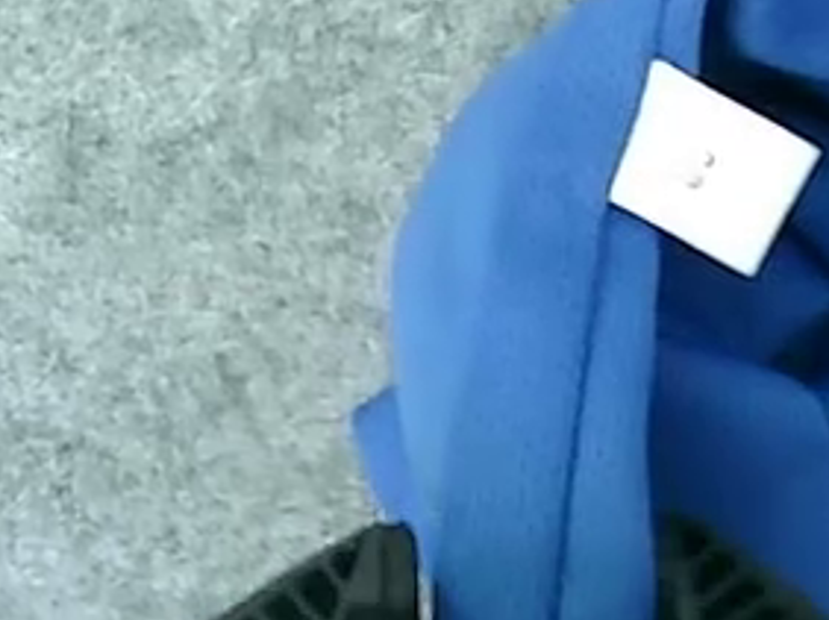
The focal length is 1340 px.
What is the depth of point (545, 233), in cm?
12.8
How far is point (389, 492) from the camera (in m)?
0.163
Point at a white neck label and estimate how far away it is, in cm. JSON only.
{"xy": [709, 168], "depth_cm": 12.6}
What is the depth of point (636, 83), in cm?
12.7
